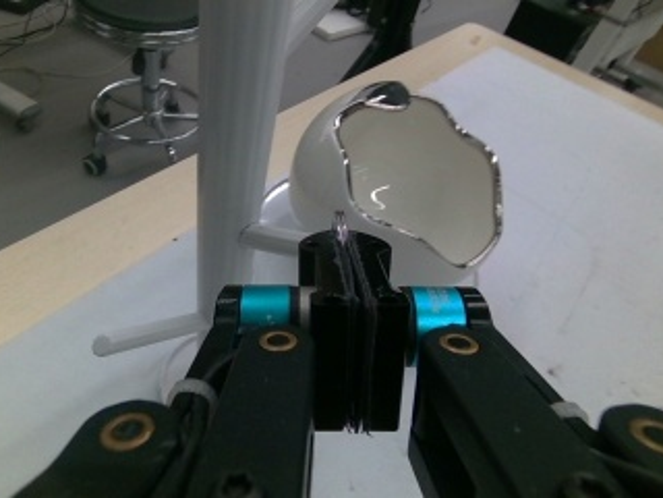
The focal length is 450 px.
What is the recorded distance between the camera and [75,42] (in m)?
1.629

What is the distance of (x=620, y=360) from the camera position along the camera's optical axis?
0.330 meters

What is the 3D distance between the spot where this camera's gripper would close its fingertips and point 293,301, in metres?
0.029

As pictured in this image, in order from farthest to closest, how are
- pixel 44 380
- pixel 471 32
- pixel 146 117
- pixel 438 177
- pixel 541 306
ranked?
pixel 146 117 > pixel 471 32 > pixel 541 306 > pixel 438 177 > pixel 44 380

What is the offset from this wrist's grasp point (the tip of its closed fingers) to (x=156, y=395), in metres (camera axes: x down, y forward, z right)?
(0.070, 0.117, -0.094)

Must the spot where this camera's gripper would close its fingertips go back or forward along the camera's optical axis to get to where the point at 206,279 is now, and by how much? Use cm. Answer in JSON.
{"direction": "forward", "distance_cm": 3.9}

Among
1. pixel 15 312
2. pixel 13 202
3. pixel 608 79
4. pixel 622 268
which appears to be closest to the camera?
pixel 15 312

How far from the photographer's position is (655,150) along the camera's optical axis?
57.0 cm

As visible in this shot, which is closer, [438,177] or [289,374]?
[289,374]

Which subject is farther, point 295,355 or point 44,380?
point 44,380

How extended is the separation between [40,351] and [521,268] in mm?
339

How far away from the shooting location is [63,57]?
1.550m

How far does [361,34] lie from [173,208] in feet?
7.093

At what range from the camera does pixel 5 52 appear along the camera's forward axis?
148.8cm

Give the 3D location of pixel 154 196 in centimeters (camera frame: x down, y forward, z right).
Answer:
(-4.2, 34.9, -14.2)

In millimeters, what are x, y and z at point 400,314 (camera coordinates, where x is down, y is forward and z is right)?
(11, 79, 12)

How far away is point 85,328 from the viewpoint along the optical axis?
0.806ft

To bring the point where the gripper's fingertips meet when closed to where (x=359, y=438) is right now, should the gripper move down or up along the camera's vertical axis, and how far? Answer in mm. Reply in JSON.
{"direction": "down", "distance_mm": 95}

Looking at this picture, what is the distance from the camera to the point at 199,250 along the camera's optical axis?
0.482 feet

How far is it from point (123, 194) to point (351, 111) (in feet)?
0.670

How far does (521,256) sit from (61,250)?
35.0cm

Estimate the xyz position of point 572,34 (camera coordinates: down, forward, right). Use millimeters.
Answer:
(-938, 2041, 1049)

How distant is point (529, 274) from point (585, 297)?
0.149ft

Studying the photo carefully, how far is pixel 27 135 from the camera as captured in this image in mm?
1252

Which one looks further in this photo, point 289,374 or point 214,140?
point 214,140

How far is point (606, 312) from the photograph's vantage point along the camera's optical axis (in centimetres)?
35.9

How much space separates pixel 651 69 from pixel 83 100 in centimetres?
274.5
